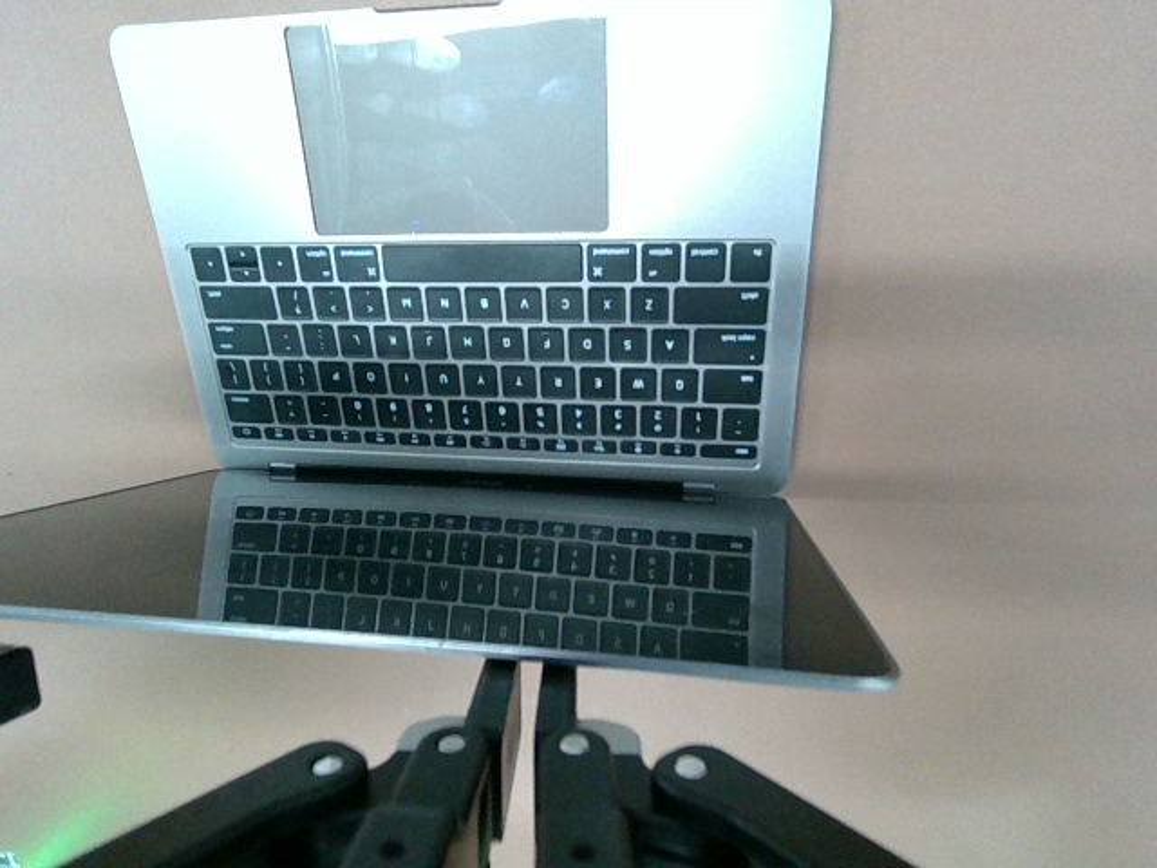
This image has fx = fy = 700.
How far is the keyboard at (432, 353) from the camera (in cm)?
34.3
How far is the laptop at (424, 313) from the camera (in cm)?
33.6
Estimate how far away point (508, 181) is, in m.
0.30
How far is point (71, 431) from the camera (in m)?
0.39
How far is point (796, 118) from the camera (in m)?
0.27
